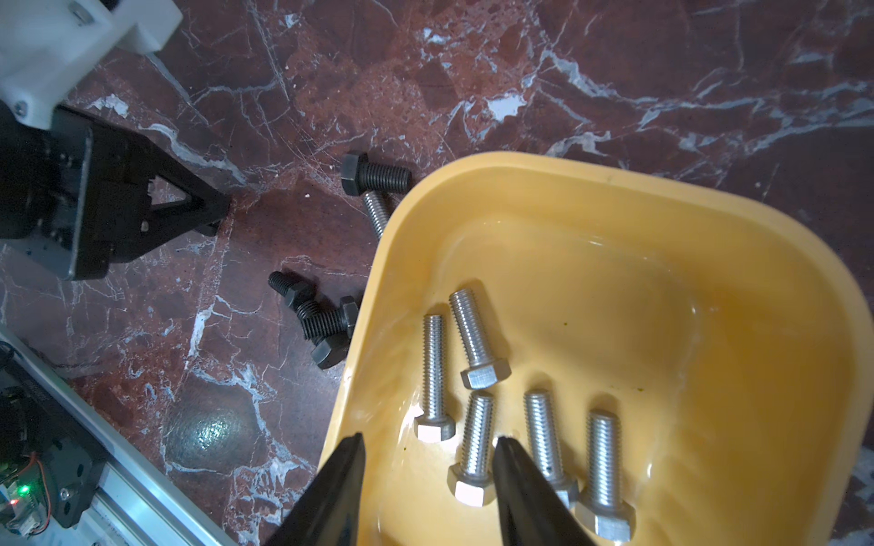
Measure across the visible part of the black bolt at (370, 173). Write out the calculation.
Physical size ~ 4.2 cm
Edge pixels: (340, 173), (411, 173)
Size in the image = 411 - 340 = 71 px
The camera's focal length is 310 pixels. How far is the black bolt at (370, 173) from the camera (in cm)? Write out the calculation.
Distance from the camera = focal length * physical size / size in the image = 310 * 4.2 / 71 = 18.3 cm
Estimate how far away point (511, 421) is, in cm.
17.5
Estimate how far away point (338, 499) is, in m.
0.070
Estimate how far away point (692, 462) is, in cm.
13.9
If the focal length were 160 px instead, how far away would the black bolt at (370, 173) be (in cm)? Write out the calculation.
Distance from the camera = focal length * physical size / size in the image = 160 * 4.2 / 71 = 9.5 cm
